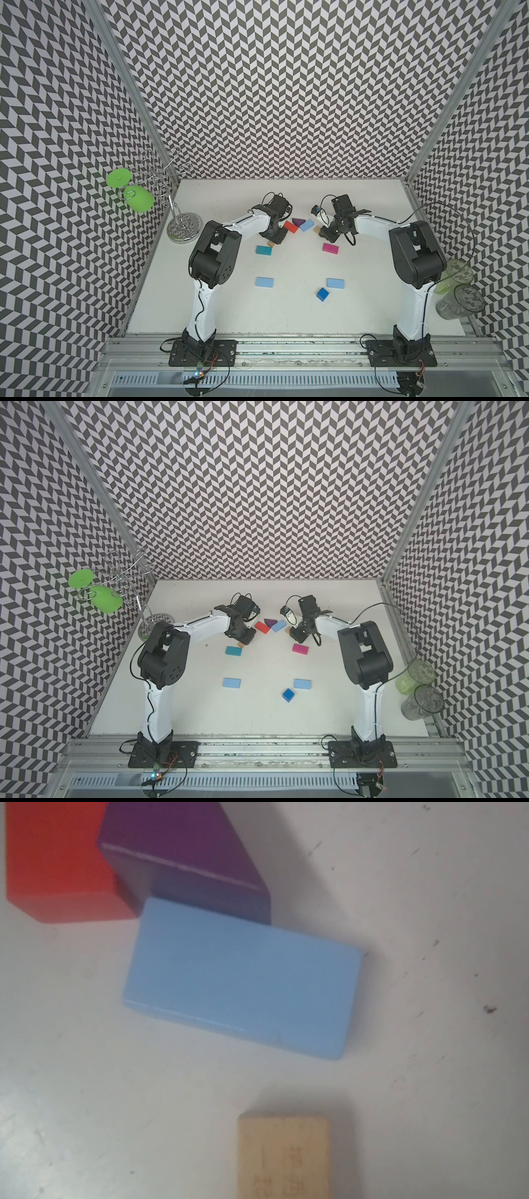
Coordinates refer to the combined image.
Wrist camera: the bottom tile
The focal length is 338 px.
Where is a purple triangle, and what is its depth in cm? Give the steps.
Location: (172, 813)
Opposite edges: (117, 875), (225, 813)
Size in pixels = sqrt((225 - 117)^2 + (875 - 813)^2) = 125 px
Physical size: about 2.9 cm
Distance from the camera = focal length * physical size / size in pixels = 338 * 2.9 / 125 = 7.8 cm
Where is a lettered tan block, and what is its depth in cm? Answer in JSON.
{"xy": [282, 1172], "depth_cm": 8.3}
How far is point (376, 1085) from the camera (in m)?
0.101
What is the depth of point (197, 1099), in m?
0.098
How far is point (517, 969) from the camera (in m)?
0.104
